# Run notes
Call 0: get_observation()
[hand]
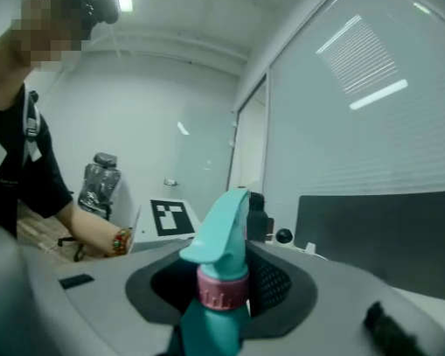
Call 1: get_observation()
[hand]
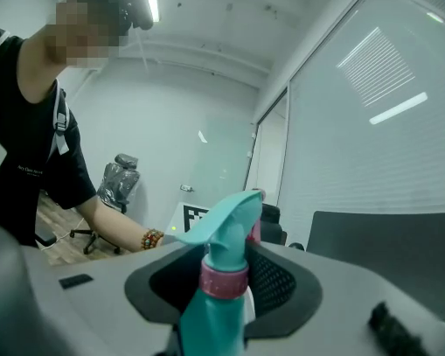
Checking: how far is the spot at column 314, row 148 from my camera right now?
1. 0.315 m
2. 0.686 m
2. 0.686 m
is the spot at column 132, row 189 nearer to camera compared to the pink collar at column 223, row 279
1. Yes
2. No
2. No
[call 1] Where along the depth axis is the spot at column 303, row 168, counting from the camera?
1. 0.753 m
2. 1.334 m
1. 0.753 m
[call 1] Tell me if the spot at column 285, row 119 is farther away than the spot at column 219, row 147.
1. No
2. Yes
1. No
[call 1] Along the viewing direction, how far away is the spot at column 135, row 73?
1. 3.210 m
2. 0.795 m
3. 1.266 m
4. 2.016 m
4. 2.016 m
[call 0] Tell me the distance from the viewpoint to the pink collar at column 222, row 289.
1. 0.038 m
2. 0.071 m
2. 0.071 m
